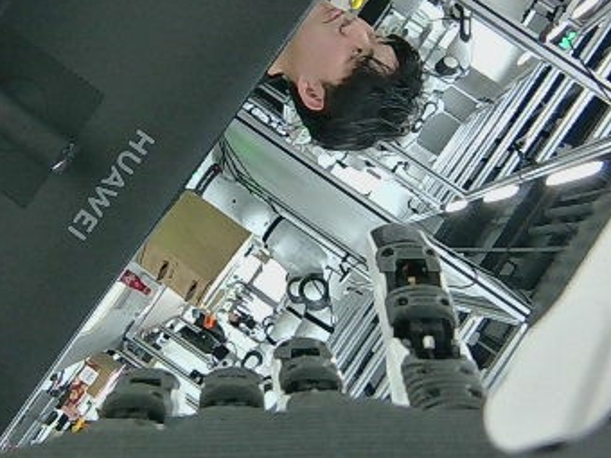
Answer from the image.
### Note to self: check how much farther pixel (78, 182) is from the camera than pixel (428, 396).
A. 95.6 centimetres B. 48.2 centimetres
B.

### How far is pixel (428, 396) to pixel (78, 182)?
A. 13.1 centimetres B. 53.9 centimetres C. 26.6 centimetres
B.

### In terms of depth, which comes first from the camera: pixel (403, 385) or pixel (13, 60)?
A. pixel (403, 385) B. pixel (13, 60)
A.

### How far is pixel (38, 281) from where the picture was taken?
A. 70.2 centimetres B. 154.2 centimetres
A.

### Looking at this photo, what's the depth of pixel (49, 189)?
A. 45.3 centimetres B. 110.1 centimetres C. 171.6 centimetres D. 70.7 centimetres
D.

